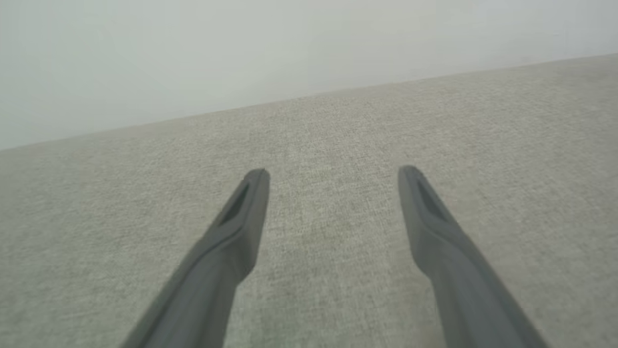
> The pale wall at pixel (323,11) closer than pixel (503,119)?
no
> Is pixel (7,178) or pixel (55,217) the nearer one?
It looks like pixel (55,217) is nearer.
> Camera-to-pixel (315,286) range?
It's roughly 13.3 cm from the lens.
> Between the pale wall at pixel (323,11) and pixel (55,217), what's the distance?
My estimate is 35.9 cm.
